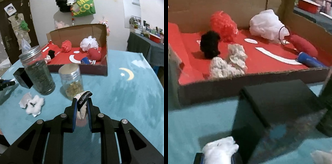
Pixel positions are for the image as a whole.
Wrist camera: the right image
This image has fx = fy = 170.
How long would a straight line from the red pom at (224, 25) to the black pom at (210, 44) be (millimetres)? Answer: about 84 millimeters
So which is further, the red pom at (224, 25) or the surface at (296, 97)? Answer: the red pom at (224, 25)
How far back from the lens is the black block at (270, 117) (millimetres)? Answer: about 112 millimeters
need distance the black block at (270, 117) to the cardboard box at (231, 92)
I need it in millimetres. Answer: about 105 millimeters
